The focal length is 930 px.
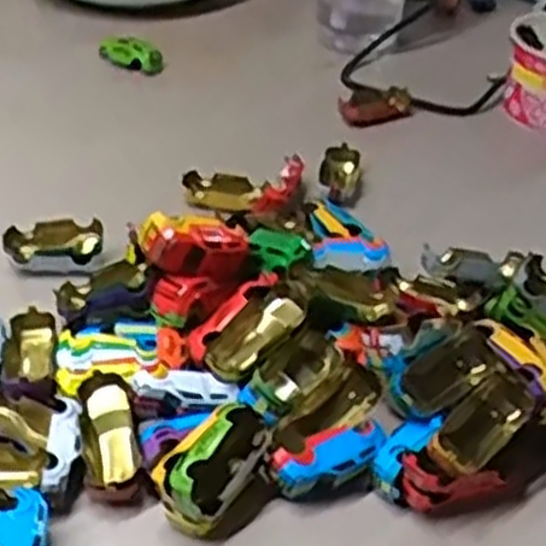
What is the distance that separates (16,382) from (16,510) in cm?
9.4

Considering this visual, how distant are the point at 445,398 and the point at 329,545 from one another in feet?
0.369

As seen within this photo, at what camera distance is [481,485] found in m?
0.469

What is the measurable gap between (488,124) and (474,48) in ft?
0.370

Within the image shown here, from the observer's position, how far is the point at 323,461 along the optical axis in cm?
46.6

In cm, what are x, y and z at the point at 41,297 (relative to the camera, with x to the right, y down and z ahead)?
(-14.9, 1.6, 59.3)

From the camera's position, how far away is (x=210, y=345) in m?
0.522

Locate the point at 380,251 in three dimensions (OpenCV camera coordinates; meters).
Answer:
(0.068, -0.012, 0.618)

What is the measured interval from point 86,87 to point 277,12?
0.204m

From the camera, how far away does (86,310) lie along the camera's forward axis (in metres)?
0.557

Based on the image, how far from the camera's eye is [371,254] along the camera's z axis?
61.6 centimetres

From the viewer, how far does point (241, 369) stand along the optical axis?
1.670ft

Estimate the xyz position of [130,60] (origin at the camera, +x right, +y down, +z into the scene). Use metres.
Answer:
(-0.128, -0.185, 0.861)

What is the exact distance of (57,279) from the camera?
1.972 ft

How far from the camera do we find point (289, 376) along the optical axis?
52.2cm

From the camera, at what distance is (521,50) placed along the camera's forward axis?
795 millimetres

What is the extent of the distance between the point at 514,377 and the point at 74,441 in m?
0.236
